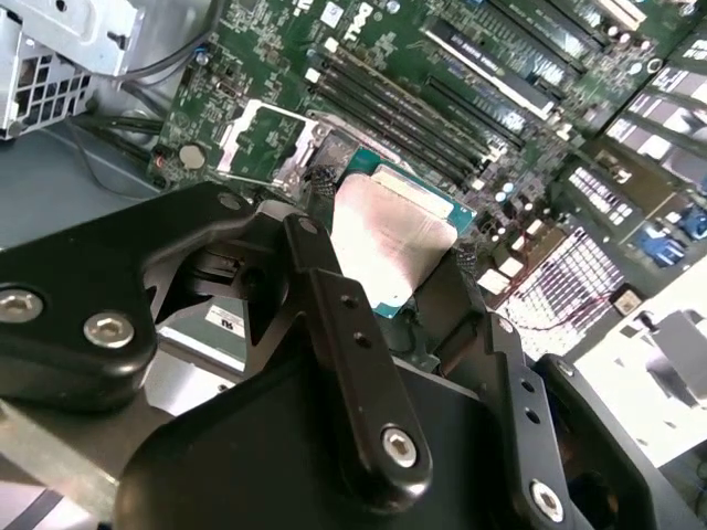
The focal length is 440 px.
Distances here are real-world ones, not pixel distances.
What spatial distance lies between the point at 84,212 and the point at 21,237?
0.178 feet

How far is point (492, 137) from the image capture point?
332mm

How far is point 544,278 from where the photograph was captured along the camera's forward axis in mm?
412

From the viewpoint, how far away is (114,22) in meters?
0.235

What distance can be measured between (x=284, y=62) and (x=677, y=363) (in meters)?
0.365

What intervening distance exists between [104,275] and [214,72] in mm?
295

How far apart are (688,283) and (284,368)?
23.0 cm

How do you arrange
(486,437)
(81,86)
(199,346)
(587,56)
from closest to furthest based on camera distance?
1. (486,437)
2. (199,346)
3. (587,56)
4. (81,86)

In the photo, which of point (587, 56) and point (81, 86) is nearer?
point (587, 56)

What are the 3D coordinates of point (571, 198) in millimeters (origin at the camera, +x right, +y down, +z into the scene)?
(164, -48, 325)

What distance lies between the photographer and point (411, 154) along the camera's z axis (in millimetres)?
344

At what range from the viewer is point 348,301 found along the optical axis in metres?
0.089

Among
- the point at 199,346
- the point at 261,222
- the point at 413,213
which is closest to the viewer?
the point at 261,222

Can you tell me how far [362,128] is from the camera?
0.335 meters

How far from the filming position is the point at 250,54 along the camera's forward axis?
0.314m

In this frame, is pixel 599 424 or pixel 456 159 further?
pixel 456 159

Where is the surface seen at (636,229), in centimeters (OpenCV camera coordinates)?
(16.4, -1.9, 24.9)

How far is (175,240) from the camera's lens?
86 millimetres

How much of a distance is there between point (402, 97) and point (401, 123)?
0.72 inches

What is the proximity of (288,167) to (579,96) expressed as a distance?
0.221 m

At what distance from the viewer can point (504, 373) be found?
9.4 centimetres

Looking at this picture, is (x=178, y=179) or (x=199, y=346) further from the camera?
(x=178, y=179)

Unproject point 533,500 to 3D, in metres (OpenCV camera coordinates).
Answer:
(0.027, 0.035, 0.065)
